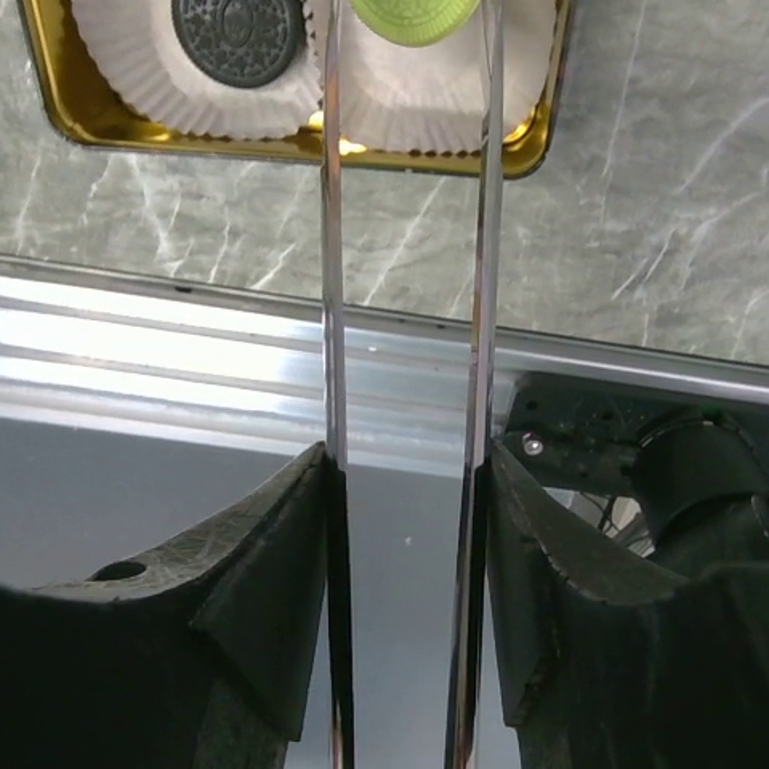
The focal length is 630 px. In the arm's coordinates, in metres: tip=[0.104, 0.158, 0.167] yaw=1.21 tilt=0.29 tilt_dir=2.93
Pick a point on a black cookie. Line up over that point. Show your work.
Black cookie: at (242, 40)
Going straight down, the gripper lands at: (438, 223)
Gap right in the image ≈ -0.070 m
Gap up in the image ≈ 0.075 m
Image right, in the arm's axes = (cos(yaw), sin(yaw)) = (cos(1.21), sin(1.21)) = (0.353, 0.936)
Image up, in the arm's axes = (-sin(yaw), cos(yaw)) = (-0.936, 0.353)
Move = gap right · image right + gap up · image up = -0.070 · (0.353, 0.936) + 0.075 · (-0.936, 0.353) = (-0.095, -0.039) m
Target = tip + move = (0.104, 0.158) + (-0.095, -0.039) = (0.009, 0.119) m
Length of the move = √((-0.095)² + (-0.039)²) = 0.103 m
Lined up to begin with (within 0.02 m)? 0.103 ≥ 0.02, so no
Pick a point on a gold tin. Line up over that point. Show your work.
Gold tin: at (85, 108)
Going straight down, the gripper lands at: (438, 223)
Gap right in the image ≈ -0.122 m
Gap up in the image ≈ 0.057 m
Image right, in the arm's axes = (cos(yaw), sin(yaw)) = (cos(1.21), sin(1.21)) = (0.353, 0.936)
Image up, in the arm's axes = (-sin(yaw), cos(yaw)) = (-0.936, 0.353)
Move = gap right · image right + gap up · image up = -0.122 · (0.353, 0.936) + 0.057 · (-0.936, 0.353) = (-0.096, -0.094) m
Target = tip + move = (0.104, 0.158) + (-0.096, -0.094) = (0.008, 0.064) m
Length of the move = √((-0.096)² + (-0.094)²) = 0.134 m
Lined up to begin with (within 0.02 m)? 0.134 ≥ 0.02, so no
